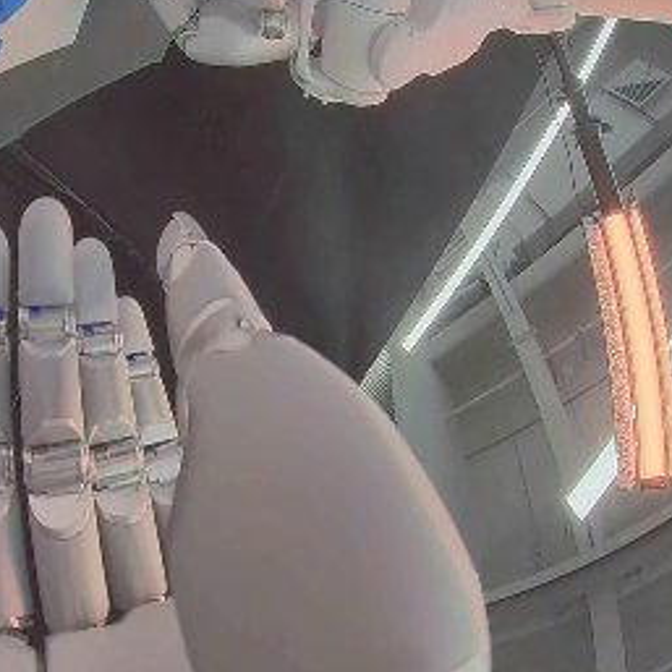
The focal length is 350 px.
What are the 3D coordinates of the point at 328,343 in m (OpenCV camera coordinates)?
(-0.031, 0.025, 1.439)

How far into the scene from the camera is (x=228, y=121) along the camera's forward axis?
92.1 centimetres

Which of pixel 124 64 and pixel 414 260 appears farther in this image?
pixel 414 260

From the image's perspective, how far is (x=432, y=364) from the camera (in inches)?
120.95

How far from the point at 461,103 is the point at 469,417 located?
7.127 feet

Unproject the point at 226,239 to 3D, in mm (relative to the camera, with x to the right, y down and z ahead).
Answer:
(-335, -250, 1063)

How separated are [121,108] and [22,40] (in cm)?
74.9

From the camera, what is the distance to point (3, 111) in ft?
0.66

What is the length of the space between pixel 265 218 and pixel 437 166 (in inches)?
25.80

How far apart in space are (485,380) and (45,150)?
3.06 meters

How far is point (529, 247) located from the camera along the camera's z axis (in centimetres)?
311.5

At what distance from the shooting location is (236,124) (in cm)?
93.3

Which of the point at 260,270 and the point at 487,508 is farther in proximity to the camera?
the point at 487,508

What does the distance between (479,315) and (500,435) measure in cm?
79.3

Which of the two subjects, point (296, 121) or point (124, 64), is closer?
point (124, 64)

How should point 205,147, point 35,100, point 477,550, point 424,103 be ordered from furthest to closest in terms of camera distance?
1. point 477,550
2. point 424,103
3. point 205,147
4. point 35,100

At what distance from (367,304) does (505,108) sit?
854mm

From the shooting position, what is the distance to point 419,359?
9.455 feet

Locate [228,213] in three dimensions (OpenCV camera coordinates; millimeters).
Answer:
(-319, -312, 1041)

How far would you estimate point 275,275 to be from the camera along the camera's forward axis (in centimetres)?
120.9

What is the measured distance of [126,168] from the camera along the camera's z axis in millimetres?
844

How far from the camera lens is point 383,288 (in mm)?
1422

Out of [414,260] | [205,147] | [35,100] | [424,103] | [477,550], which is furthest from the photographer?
[477,550]
